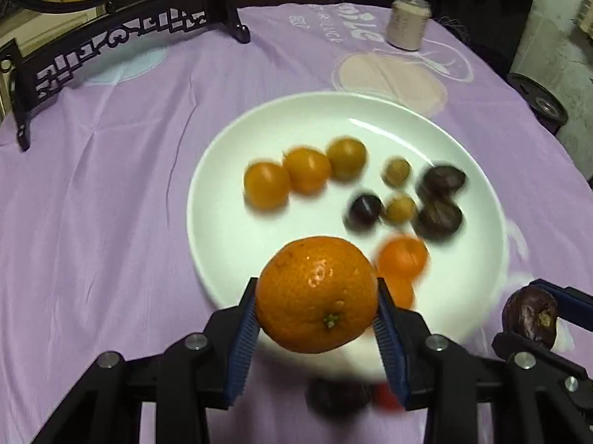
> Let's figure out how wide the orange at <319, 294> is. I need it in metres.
around 0.042 m
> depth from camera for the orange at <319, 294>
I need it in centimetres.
around 9.0 cm
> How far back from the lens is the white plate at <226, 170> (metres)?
around 0.241 m
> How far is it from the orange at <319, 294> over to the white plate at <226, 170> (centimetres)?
around 17.7 cm
